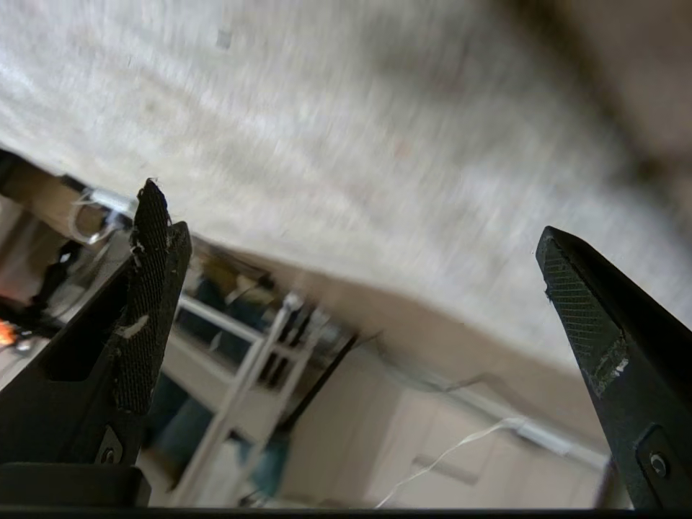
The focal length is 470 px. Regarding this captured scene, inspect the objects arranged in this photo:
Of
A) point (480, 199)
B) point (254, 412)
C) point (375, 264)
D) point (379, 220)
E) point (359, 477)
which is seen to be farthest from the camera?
point (359, 477)

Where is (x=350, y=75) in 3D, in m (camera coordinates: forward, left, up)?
(0.141, -0.001, 0.055)

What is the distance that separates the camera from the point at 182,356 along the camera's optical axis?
63.21 inches

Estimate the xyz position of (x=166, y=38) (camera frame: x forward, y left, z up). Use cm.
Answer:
(17.0, 6.7, 8.2)

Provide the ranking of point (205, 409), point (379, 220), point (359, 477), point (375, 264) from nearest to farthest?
1. point (379, 220)
2. point (375, 264)
3. point (205, 409)
4. point (359, 477)

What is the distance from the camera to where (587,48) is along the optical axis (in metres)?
0.105

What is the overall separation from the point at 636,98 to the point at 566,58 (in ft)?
0.066

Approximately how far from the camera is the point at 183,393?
1.689 meters

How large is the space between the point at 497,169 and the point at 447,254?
0.343 ft

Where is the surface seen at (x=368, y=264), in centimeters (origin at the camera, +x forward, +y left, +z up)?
(39.1, -1.8, -0.4)

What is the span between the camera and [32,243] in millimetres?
2002

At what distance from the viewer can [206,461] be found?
124.3cm

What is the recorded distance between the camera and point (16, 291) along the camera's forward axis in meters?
1.963

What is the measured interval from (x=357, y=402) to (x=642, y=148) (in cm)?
265.5

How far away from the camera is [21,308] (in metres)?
1.817

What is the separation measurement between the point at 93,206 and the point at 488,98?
1.316m

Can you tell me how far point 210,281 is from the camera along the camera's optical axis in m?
1.930

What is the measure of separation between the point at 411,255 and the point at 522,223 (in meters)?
0.114

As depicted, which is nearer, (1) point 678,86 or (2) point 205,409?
(1) point 678,86

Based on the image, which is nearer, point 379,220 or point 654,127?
point 654,127

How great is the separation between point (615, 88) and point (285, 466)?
2.331m

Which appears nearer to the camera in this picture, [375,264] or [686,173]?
[686,173]

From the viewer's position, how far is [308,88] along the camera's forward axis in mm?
159
